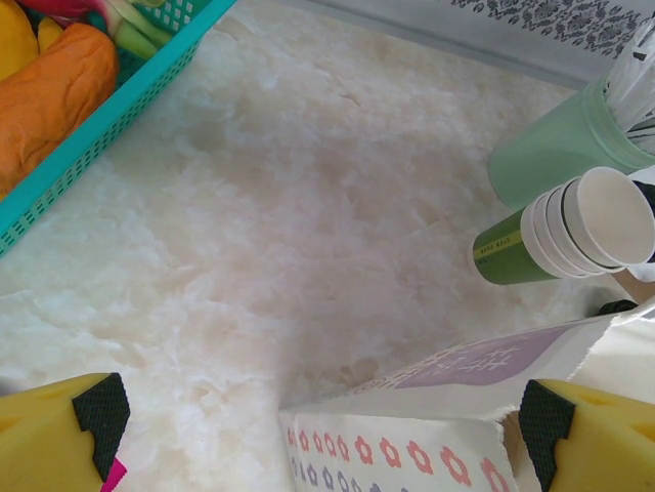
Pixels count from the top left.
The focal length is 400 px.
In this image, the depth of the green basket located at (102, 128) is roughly 26.7 cm.
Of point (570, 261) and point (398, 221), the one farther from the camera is point (398, 221).
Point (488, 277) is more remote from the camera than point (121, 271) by 10.0 cm.
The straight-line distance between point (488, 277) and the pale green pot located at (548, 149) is 15.2 cm.
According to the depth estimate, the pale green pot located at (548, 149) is 43.2 cm from the camera.
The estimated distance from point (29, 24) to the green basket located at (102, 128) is 17.7 cm.
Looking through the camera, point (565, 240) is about 33.5 cm away.
